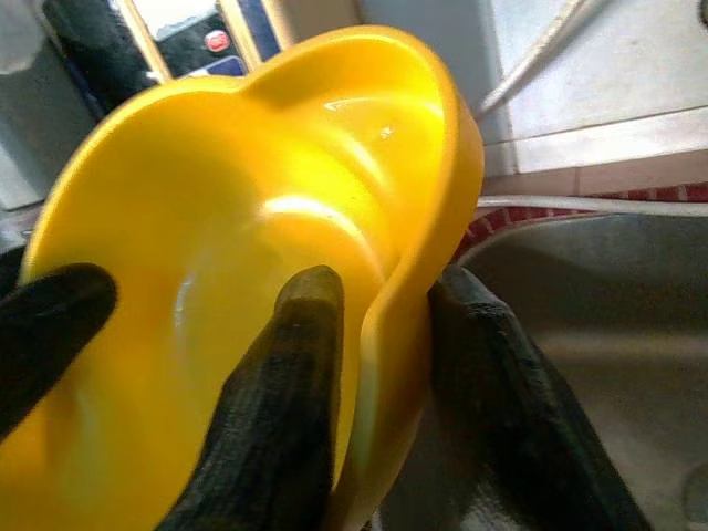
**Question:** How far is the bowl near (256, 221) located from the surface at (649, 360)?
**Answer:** 408 millimetres.

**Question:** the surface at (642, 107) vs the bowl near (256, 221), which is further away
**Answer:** The surface at (642, 107).

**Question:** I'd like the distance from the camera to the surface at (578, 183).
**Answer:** 413 millimetres.

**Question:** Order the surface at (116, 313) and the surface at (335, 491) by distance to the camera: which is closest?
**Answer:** The surface at (335, 491).

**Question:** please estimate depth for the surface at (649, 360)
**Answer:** 401 millimetres.

